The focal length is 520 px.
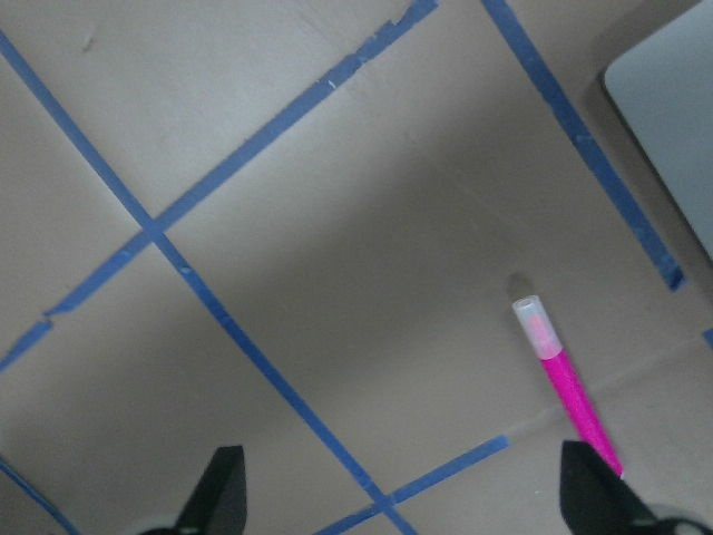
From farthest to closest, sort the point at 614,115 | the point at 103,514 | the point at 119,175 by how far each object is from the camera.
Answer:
the point at 103,514
the point at 119,175
the point at 614,115

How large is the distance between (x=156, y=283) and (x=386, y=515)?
0.244 meters

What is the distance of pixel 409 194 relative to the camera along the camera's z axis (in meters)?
0.312

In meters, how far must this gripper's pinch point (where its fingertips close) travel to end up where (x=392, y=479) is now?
0.245

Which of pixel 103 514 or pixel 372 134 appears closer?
pixel 372 134

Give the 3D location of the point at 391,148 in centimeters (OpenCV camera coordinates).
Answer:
(1.8, -7.0, 30.5)

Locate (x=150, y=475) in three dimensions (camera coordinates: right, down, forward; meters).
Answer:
(-0.171, 0.170, 0.418)

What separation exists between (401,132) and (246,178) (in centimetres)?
10.1

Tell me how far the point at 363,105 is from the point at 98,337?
25.8 centimetres

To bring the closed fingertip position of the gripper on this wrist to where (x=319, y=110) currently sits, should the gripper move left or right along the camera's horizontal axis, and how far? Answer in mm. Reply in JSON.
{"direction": "left", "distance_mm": 37}

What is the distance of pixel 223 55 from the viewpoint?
30.3cm

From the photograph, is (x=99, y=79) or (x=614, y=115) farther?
(x=99, y=79)

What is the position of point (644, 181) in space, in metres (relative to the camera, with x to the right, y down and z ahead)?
(0.159, -0.048, 0.289)

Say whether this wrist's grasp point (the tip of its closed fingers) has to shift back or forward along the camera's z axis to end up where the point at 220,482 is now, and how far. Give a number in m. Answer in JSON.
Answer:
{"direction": "back", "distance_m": 0.036}

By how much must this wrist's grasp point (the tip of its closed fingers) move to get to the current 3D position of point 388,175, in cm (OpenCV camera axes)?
(0.4, -11.3, 15.0)

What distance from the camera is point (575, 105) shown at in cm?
28.2

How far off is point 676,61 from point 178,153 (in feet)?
0.941

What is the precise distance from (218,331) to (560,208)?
0.240 metres

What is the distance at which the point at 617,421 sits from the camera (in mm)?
340

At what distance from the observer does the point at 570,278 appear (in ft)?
1.028

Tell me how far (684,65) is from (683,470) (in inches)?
10.18

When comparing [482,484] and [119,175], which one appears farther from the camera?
[482,484]

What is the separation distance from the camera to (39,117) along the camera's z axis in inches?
13.09

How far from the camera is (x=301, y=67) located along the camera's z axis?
0.298 meters

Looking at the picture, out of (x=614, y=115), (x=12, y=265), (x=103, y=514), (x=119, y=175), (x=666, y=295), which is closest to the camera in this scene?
(x=614, y=115)

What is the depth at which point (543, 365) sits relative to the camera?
32.7 centimetres

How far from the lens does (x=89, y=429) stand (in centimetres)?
41.2
